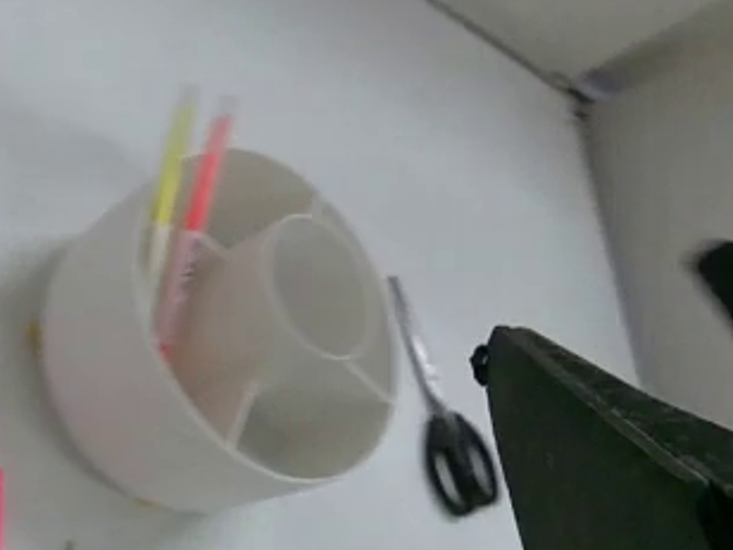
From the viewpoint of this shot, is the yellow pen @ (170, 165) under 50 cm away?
yes
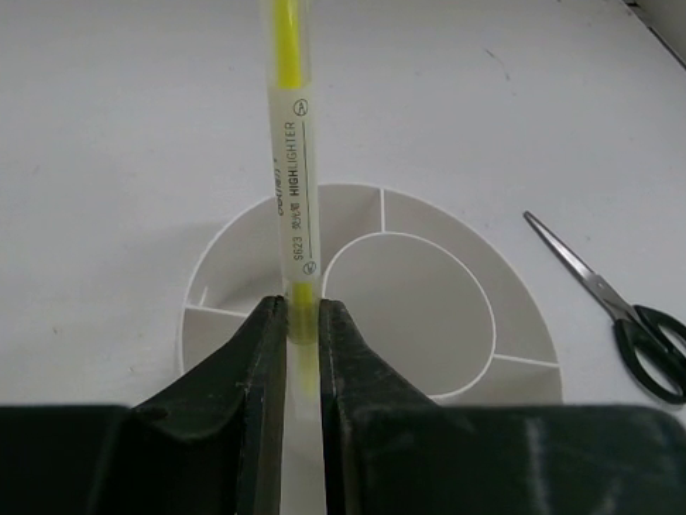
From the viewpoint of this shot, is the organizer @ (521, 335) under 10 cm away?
no
